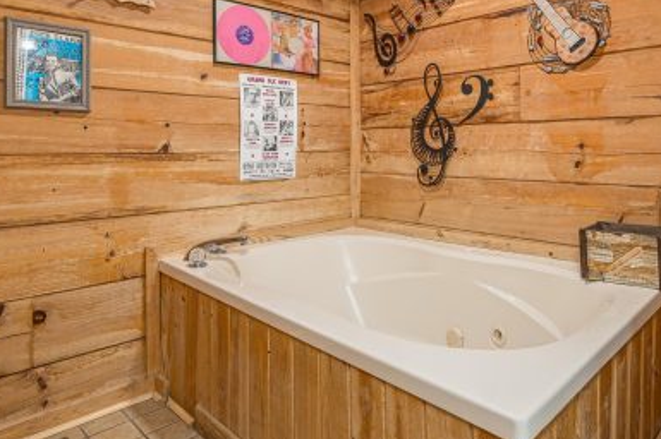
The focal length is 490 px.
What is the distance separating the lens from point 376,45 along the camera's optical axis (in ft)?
8.35

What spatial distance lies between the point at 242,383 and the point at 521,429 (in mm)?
988

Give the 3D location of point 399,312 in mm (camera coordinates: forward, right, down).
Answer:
(2156, 309, 391)

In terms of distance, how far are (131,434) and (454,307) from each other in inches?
49.5

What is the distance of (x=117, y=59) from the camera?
77.7 inches

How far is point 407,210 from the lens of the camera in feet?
8.23

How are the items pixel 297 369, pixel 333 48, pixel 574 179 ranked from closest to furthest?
pixel 297 369 → pixel 574 179 → pixel 333 48

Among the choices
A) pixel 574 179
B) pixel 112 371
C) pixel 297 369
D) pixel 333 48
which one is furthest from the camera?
pixel 333 48

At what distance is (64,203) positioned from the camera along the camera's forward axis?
6.40 ft

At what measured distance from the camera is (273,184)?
8.13ft

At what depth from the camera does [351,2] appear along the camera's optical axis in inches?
103

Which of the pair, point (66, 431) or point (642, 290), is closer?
point (642, 290)

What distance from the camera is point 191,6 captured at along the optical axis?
2.11 meters

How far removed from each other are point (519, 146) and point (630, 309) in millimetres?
879

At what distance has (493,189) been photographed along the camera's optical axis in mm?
2099

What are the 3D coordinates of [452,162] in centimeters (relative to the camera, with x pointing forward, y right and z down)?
(225, 58, -28)

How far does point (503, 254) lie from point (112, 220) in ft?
5.13

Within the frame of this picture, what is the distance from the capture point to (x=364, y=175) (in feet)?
8.95

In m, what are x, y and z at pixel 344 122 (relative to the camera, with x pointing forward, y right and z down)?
(2.68, 0.09, -0.55)

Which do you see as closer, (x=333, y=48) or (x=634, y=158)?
(x=634, y=158)

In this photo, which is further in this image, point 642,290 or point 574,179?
point 574,179

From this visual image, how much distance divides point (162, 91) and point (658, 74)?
6.28ft

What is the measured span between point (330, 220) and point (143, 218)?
947mm
